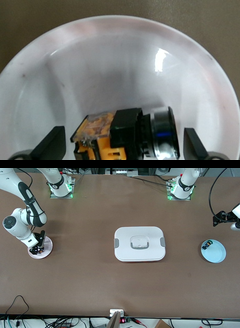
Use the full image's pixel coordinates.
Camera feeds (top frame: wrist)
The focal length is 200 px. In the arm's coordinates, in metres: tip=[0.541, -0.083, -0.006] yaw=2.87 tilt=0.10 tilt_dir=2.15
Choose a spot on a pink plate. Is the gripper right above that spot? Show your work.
Pink plate: at (102, 37)
Spot straight below the gripper: (126, 132)
Offset right in the image ≈ -0.015 m
Offset up in the image ≈ 0.078 m
Image right, in the arm's axes = (cos(yaw), sin(yaw)) = (cos(2.87), sin(2.87)) = (-0.963, 0.268)
Image up, in the arm's axes = (-sin(yaw), cos(yaw)) = (-0.268, -0.963)
Move = offset right × image right + offset up × image up = -0.015 × (-0.963, 0.268) + 0.078 × (-0.268, -0.963) = (-0.006, -0.079) m
Target = tip + move = (0.541, -0.083) + (-0.006, -0.079) = (0.535, -0.162) m
Distance to move = √((-0.006)² + (-0.079)²) = 0.079 m
Lined up (within 0.02 m)? 0.079 ≥ 0.02, so no
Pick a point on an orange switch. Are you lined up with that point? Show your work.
Orange switch: at (123, 139)
Spot straight below the gripper: (126, 132)
Offset right in the image ≈ -0.002 m
Offset up in the image ≈ 0.018 m, after correcting for the viewing angle (in raw pixels, the point is below the landing spot)
Image right, in the arm's axes = (cos(yaw), sin(yaw)) = (cos(2.87), sin(2.87)) = (-0.963, 0.268)
Image up, in the arm's axes = (-sin(yaw), cos(yaw)) = (-0.268, -0.963)
Move = offset right × image right + offset up × image up = -0.002 × (-0.963, 0.268) + 0.018 × (-0.268, -0.963) = (-0.003, -0.018) m
Target = tip + move = (0.541, -0.083) + (-0.003, -0.018) = (0.538, -0.101) m
Distance to move = √((-0.003)² + (-0.018)²) = 0.018 m
Lined up (within 0.02 m)? 0.018 < 0.02, so yes
